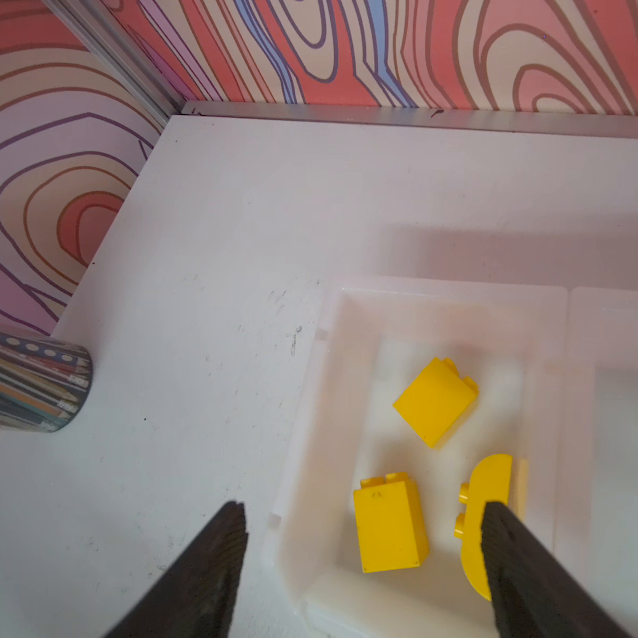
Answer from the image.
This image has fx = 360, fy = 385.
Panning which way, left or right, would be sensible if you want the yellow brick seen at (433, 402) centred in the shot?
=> Right
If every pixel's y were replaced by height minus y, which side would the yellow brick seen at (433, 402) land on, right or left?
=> Right
